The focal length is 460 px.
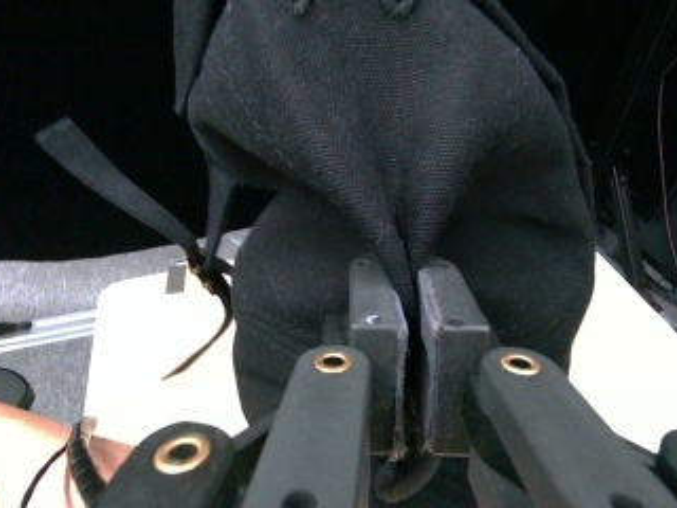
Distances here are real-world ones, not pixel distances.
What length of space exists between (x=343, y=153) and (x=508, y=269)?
0.060 meters

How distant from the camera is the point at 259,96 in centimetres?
9.4

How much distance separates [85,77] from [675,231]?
5.140ft

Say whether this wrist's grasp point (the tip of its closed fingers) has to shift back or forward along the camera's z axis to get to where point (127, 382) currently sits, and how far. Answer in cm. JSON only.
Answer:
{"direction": "forward", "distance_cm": 34.3}

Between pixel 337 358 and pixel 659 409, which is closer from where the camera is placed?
pixel 337 358

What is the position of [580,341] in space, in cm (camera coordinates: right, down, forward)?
(25.5, 9.3, 47.5)

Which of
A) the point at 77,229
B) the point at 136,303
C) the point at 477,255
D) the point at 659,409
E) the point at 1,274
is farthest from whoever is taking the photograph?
the point at 1,274

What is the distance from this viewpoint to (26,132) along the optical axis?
1010mm

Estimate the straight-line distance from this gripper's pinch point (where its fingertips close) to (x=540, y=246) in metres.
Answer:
0.046

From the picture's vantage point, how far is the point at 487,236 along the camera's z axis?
0.392 ft

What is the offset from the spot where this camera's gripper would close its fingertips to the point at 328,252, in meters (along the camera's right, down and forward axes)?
(-0.015, -0.007, 0.002)

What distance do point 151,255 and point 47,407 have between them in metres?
0.525

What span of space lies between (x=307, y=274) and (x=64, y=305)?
1.467m

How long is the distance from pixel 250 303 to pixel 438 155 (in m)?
0.068

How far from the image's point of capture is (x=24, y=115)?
0.985m

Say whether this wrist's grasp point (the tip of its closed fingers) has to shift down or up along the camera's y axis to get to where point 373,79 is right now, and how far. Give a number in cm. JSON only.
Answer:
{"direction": "up", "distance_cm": 4.2}

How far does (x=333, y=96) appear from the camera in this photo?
0.306 feet

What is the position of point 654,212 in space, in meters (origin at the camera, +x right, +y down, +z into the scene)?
(0.943, -0.123, 1.332)

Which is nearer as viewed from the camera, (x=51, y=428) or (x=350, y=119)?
(x=350, y=119)

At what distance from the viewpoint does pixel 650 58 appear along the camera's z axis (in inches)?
44.22

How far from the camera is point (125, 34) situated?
0.922 metres

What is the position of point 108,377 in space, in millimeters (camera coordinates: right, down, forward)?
(-226, 122, 460)

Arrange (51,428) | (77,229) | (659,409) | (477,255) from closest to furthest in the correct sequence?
(477,255) < (51,428) < (659,409) < (77,229)

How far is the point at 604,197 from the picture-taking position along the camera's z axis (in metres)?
1.429

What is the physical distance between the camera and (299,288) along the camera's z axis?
0.118 meters

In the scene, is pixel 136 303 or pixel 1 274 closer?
pixel 136 303

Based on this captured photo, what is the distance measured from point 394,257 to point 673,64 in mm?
1451
